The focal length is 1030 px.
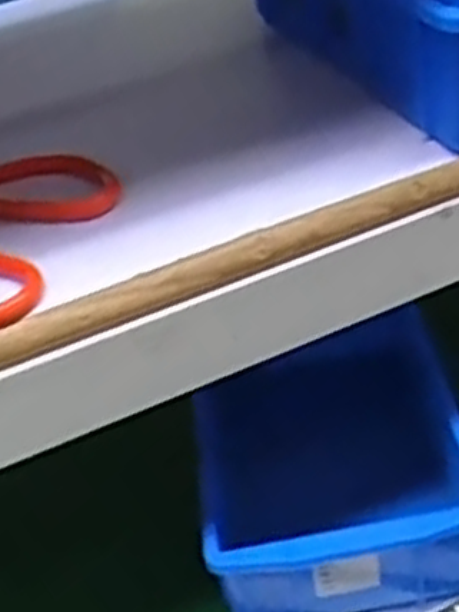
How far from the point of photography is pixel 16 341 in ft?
1.141

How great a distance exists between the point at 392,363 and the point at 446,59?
0.254m

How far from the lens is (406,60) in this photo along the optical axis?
15.25 inches

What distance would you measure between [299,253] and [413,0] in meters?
0.103

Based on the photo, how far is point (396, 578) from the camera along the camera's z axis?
511 mm

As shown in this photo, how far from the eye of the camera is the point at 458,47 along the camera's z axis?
36.3cm

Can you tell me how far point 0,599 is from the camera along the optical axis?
716 mm

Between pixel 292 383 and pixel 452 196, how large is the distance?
8.88 inches

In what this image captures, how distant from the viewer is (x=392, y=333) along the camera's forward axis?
0.584 m

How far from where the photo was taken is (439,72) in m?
0.377

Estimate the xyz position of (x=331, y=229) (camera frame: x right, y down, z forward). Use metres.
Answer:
(0.037, -0.028, 0.377)

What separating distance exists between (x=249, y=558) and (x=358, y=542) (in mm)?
48

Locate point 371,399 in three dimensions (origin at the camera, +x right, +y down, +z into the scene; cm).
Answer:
(8.1, 5.2, 59.4)

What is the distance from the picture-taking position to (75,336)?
1.173ft

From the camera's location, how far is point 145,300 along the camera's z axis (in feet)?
1.193

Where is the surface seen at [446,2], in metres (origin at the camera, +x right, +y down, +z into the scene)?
(0.077, -0.107, 0.351)
